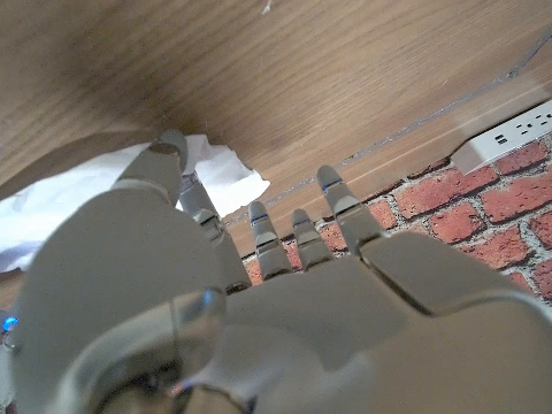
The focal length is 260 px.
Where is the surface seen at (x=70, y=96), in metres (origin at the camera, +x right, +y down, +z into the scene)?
(-0.077, -0.038, 0.088)

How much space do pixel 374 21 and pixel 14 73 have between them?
146 millimetres

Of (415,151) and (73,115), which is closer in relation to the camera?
(73,115)

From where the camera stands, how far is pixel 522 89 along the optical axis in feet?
0.986

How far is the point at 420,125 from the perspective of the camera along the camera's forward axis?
0.266 m

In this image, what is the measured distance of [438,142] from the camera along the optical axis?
0.335 metres

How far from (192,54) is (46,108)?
0.058 m

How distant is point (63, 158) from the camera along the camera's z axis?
0.353ft

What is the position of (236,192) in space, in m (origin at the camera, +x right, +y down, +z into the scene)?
(-0.030, -0.009, 0.183)

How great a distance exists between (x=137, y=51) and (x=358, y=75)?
12.1cm

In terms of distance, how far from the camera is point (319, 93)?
0.155 metres

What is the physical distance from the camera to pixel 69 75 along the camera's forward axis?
82mm

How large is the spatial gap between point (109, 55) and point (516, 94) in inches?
15.24

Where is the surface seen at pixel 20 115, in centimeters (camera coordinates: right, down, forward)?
(-9.5, -3.1, 8.4)

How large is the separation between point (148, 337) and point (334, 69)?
145 mm

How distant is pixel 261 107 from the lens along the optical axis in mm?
142

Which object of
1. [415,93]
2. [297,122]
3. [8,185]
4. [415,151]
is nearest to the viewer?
[8,185]

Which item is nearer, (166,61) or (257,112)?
(166,61)

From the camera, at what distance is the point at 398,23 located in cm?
13.8

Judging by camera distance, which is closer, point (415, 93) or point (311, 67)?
point (311, 67)

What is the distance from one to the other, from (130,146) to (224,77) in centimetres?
5.6

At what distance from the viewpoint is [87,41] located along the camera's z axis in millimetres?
78

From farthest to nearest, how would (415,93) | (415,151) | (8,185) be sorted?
(415,151), (415,93), (8,185)
